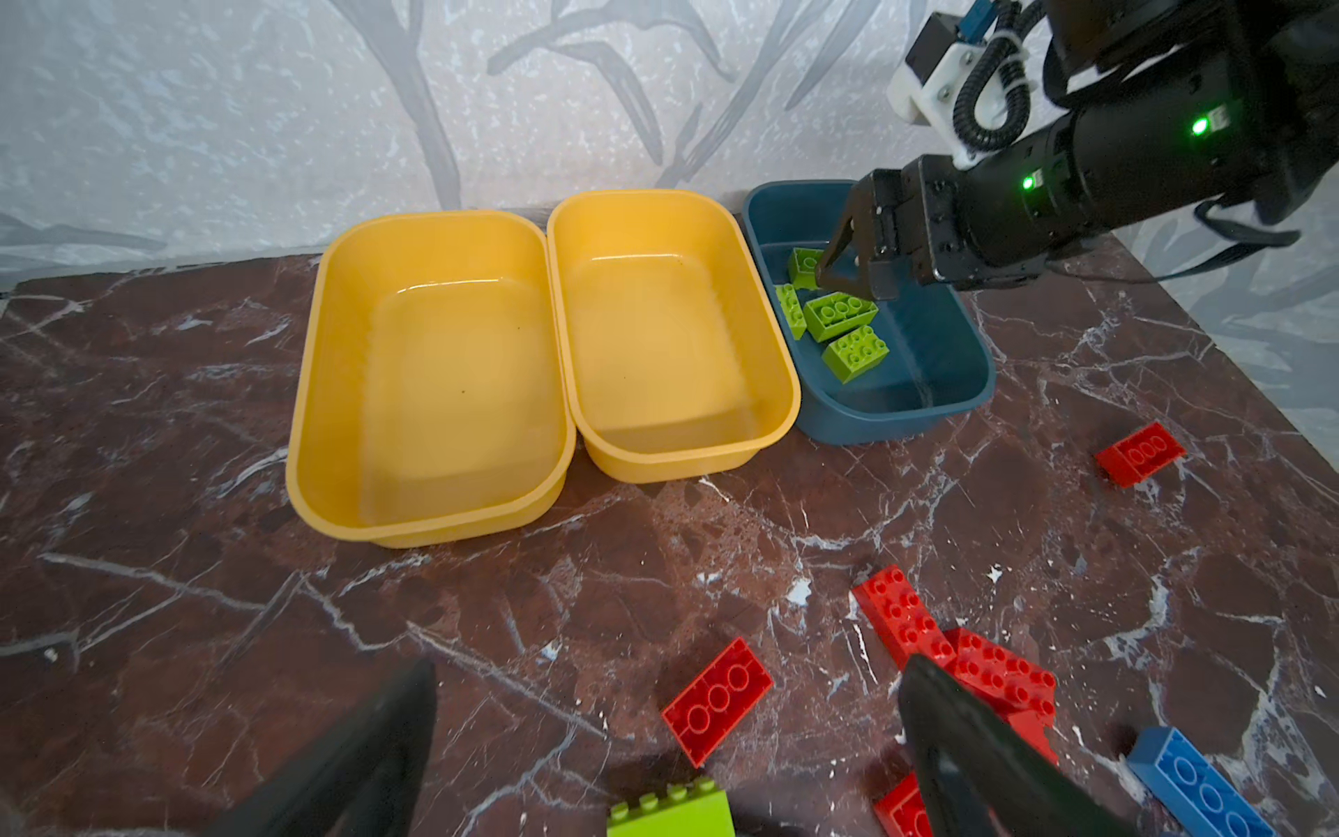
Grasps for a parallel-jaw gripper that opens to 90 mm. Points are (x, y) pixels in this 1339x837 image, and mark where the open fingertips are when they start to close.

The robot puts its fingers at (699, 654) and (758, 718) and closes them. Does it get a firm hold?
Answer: Yes

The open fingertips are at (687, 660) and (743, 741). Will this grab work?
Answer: Yes

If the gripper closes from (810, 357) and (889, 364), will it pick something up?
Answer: Yes

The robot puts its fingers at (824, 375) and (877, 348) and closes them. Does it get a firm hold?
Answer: Yes

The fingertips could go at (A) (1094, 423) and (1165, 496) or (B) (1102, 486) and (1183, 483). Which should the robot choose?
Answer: A

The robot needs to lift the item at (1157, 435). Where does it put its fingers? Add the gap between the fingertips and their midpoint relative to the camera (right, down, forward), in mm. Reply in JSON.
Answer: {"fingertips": [[1106, 432], [1153, 486]], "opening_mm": 52, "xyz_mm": [411, 35, 417]}

